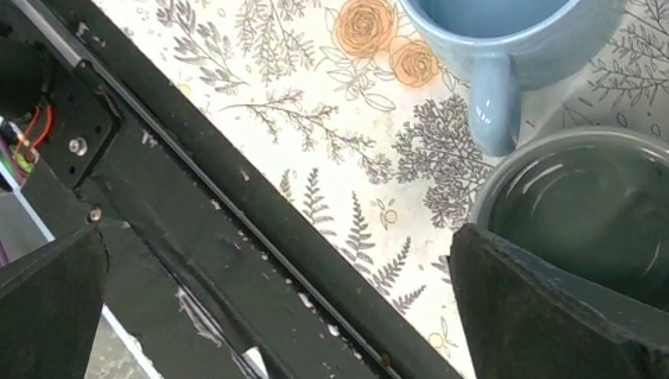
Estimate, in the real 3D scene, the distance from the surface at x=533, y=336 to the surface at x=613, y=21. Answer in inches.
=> 9.6in
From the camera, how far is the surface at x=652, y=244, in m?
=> 0.301m
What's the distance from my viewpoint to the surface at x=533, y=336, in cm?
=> 10.4cm
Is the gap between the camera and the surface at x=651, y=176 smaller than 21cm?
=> no
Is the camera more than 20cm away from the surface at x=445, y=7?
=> yes
